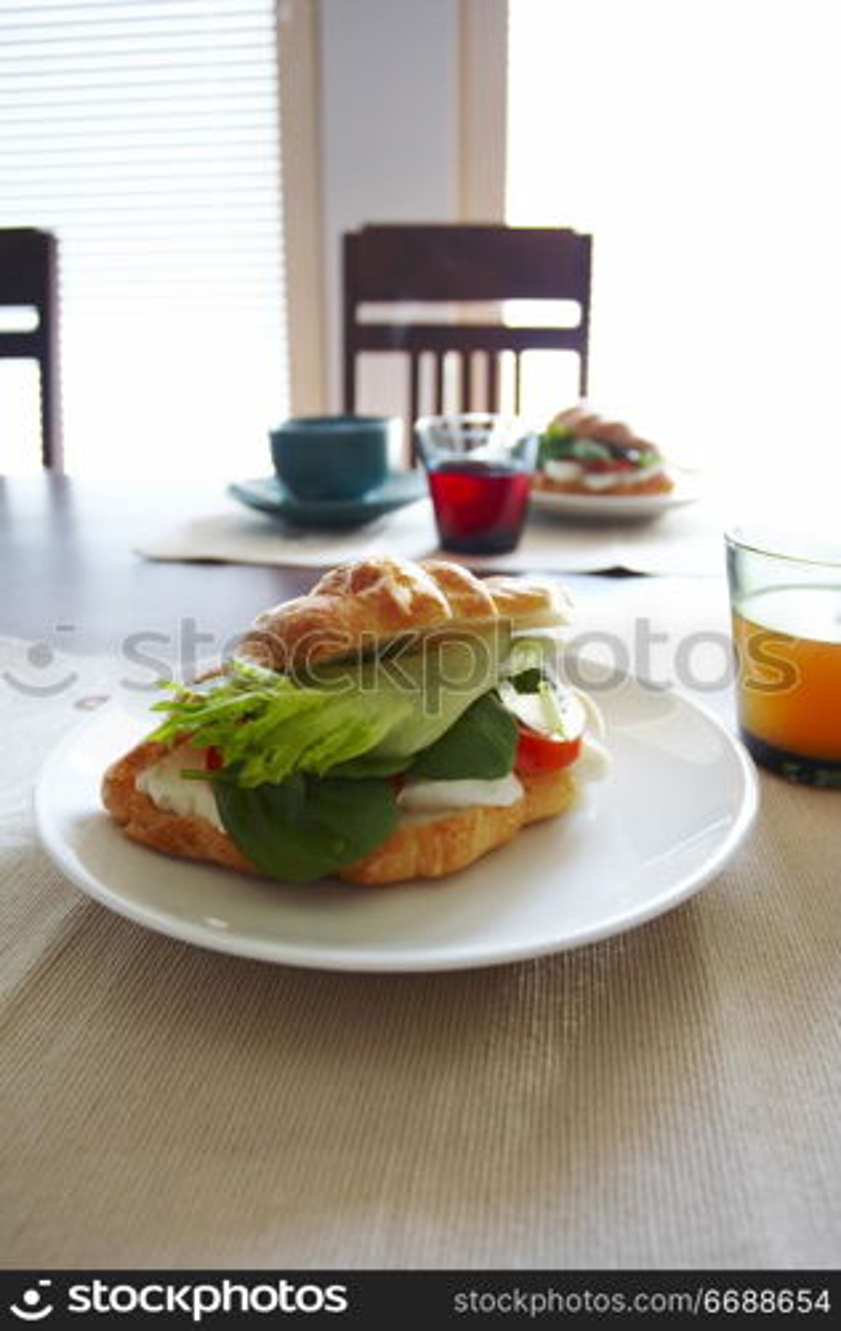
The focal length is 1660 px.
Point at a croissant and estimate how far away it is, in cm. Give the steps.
Location: (341, 634)
Opposite edges: (145, 842), (560, 592)
Apparent size = sqrt((560 - 145)**2 + (842 - 592)**2) = 484 px
Real size ~ 16.3 cm
Distance = focal length * real size / apparent size = 1660 * 16.3 / 484 = 55.9 cm
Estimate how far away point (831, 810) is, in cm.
60.3
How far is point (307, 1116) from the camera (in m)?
0.45
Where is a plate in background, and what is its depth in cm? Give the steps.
Location: (618, 501)
Opposite edges: (533, 507), (698, 496)
Apparent size = sqrt((698 - 533)**2 + (507 - 496)**2) = 165 px
Real size ~ 9.7 cm
Distance = focal length * real size / apparent size = 1660 * 9.7 / 165 = 97.6 cm
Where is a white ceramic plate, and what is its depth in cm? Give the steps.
Location: (469, 909)
Opposite edges: (75, 882), (746, 829)
Apparent size = sqrt((746 - 75)**2 + (882 - 829)**2) = 673 px
Real size ~ 21.3 cm
Distance = focal length * real size / apparent size = 1660 * 21.3 / 673 = 52.5 cm
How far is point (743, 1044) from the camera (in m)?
0.47
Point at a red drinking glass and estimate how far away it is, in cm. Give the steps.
Location: (477, 477)
Opposite edges: (469, 413), (488, 552)
Apparent size = sqrt((488 - 469)**2 + (552 - 413)**2) = 140 px
Real size ~ 7.7 cm
Distance = focal length * real size / apparent size = 1660 * 7.7 / 140 = 91.3 cm
